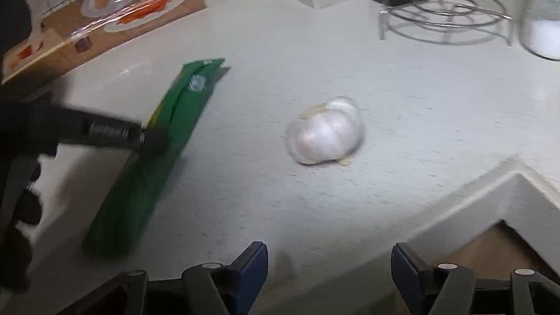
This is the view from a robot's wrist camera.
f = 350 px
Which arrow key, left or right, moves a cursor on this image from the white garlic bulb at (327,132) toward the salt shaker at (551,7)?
Right

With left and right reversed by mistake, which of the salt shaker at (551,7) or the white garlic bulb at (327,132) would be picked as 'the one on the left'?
The salt shaker

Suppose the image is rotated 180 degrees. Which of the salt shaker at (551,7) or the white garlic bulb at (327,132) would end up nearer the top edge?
The white garlic bulb

